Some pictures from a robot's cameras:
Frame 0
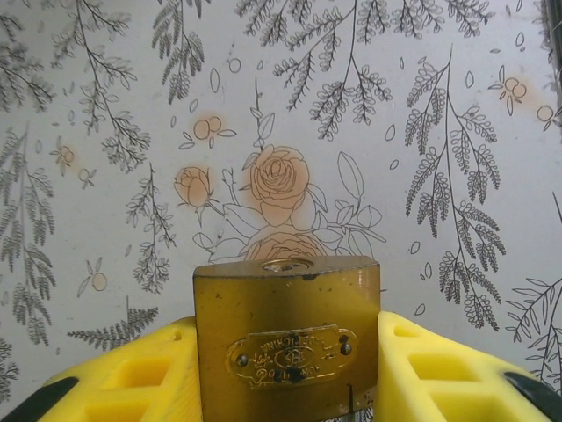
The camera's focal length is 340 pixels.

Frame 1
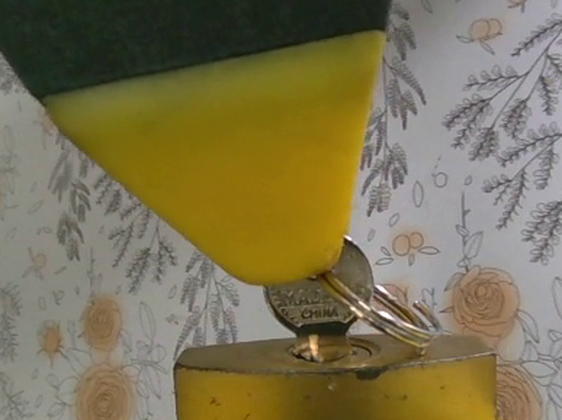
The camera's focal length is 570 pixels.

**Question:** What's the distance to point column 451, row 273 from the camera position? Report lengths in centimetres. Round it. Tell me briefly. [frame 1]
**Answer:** I'd estimate 23 cm.

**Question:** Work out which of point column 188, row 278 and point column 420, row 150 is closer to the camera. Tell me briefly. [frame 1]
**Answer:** Closer: point column 420, row 150

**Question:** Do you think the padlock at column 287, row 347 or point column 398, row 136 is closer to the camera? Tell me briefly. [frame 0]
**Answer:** Looks like the padlock at column 287, row 347.

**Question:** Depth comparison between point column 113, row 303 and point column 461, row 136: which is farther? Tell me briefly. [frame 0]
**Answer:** Probably point column 113, row 303.

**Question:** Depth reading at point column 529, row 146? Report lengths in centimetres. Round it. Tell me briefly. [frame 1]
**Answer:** The camera is 22 cm from point column 529, row 146.

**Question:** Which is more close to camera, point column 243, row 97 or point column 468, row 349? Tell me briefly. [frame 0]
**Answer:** Point column 468, row 349, it seems.

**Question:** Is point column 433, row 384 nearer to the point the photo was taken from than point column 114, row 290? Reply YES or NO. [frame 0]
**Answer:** YES.

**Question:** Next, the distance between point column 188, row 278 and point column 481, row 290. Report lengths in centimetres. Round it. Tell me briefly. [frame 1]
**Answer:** My estimate is 14 cm.

